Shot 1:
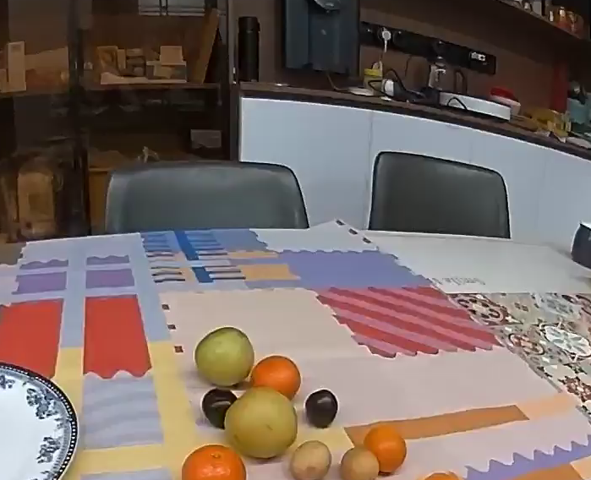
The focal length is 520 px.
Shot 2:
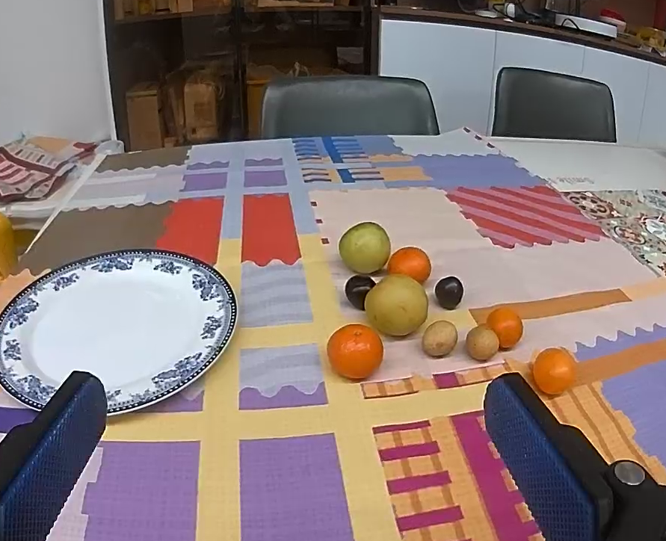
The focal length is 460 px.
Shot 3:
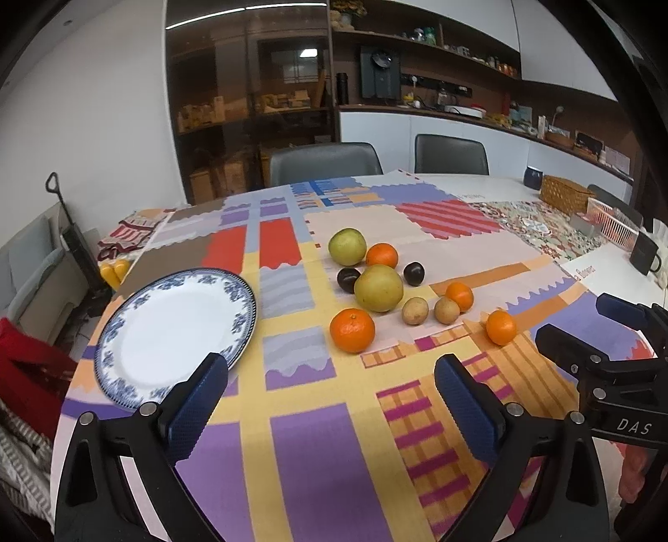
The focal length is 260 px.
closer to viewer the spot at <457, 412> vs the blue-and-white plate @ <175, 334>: the spot at <457, 412>
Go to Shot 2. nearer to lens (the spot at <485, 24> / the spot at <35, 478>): the spot at <35, 478>
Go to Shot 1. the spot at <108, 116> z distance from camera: 4.7 feet
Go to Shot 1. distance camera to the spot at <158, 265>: 2.3 feet
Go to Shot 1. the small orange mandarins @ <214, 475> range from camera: 0.9 feet
